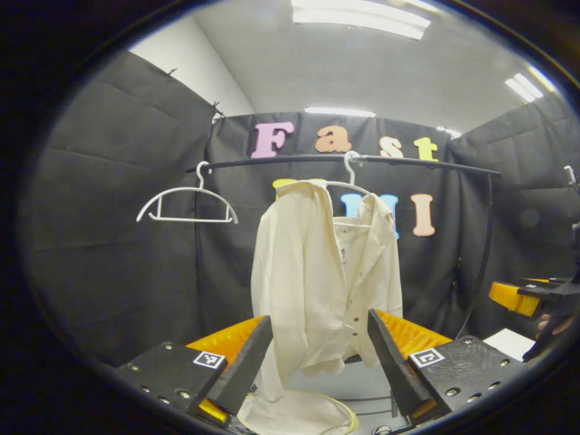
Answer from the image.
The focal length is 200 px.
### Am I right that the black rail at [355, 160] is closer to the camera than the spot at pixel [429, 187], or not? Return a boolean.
True

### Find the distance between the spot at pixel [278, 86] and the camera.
210 cm, roughly.

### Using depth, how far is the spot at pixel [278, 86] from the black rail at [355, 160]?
Close to 257 cm.

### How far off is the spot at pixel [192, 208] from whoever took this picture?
I'd say 119 cm.

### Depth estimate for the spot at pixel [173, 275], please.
Looks like 91 cm.

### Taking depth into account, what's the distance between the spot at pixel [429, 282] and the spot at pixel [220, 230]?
approx 138 cm

